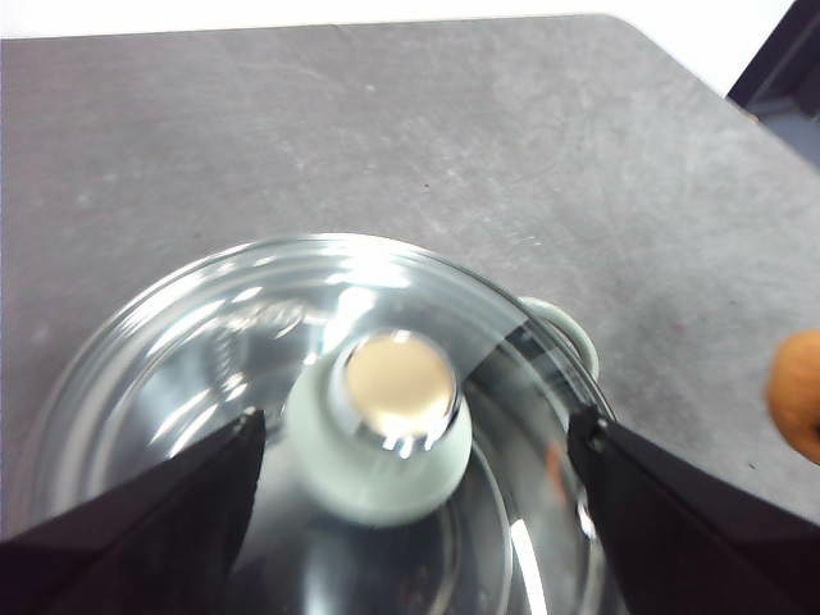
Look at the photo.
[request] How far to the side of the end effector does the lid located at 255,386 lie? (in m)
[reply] 0.09 left
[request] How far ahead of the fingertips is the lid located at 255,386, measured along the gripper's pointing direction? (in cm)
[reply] 17
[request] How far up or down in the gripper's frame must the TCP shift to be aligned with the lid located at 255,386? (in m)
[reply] 0.08 down
